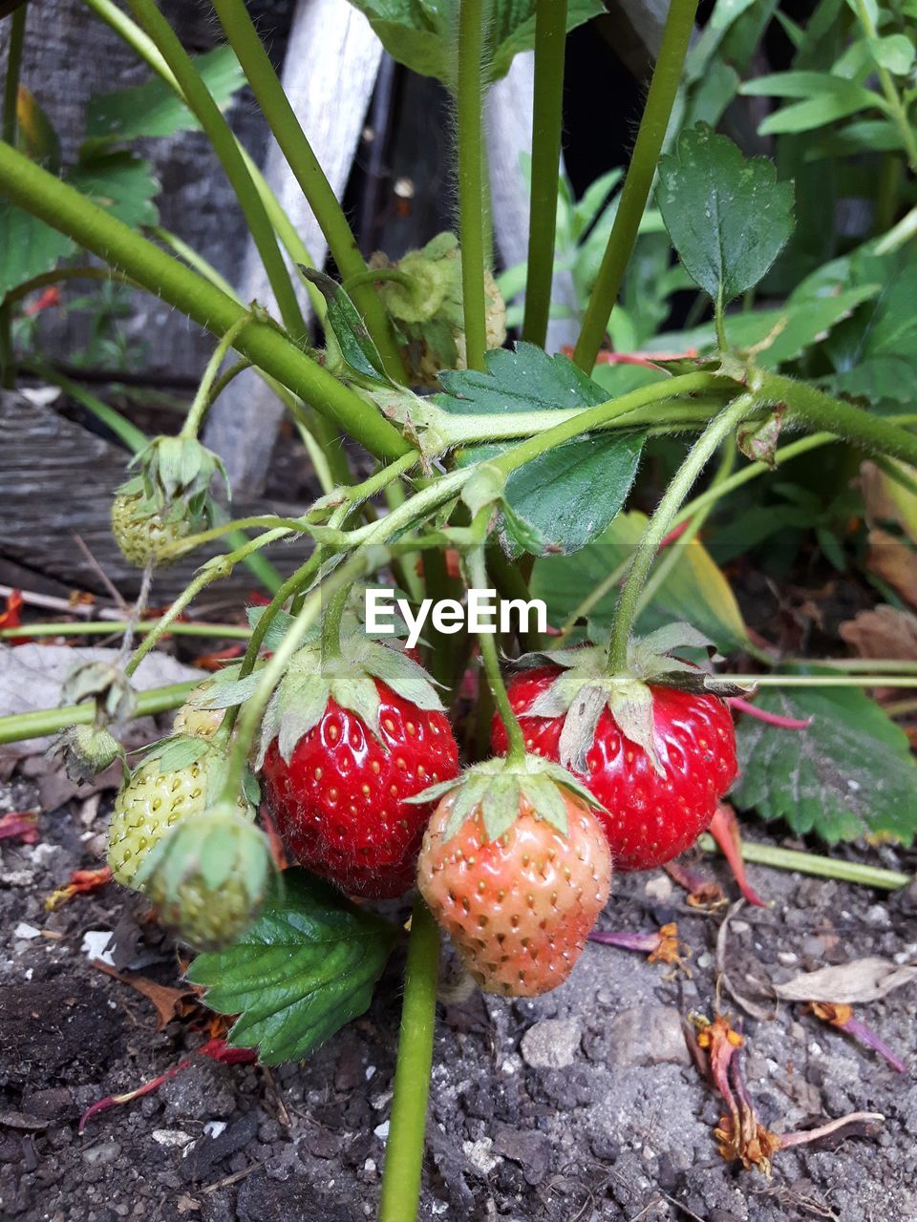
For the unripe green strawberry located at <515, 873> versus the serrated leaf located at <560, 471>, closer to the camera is the unripe green strawberry.
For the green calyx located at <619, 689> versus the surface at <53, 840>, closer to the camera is the green calyx located at <619, 689>.
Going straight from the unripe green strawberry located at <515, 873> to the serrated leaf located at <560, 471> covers 0.06 metres.
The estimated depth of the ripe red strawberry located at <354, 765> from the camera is 0.20 metres.
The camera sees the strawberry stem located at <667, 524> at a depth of 0.21 metres.
